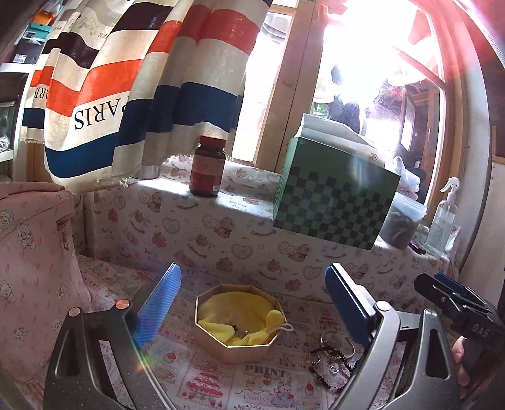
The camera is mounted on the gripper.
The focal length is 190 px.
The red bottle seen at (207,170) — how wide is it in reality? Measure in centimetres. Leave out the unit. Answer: 5.4
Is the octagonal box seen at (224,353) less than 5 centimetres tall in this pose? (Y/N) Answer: Y
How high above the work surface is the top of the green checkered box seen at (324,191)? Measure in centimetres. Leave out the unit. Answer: 26.5
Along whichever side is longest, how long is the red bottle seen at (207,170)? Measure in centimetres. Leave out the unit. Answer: 10.1
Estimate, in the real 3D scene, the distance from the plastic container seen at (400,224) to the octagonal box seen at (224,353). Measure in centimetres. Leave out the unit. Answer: 38.4
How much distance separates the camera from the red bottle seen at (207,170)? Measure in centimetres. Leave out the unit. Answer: 31.1
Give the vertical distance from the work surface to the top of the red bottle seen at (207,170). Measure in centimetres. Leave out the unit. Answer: 23.9
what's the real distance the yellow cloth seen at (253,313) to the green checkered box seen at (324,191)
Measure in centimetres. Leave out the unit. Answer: 20.6
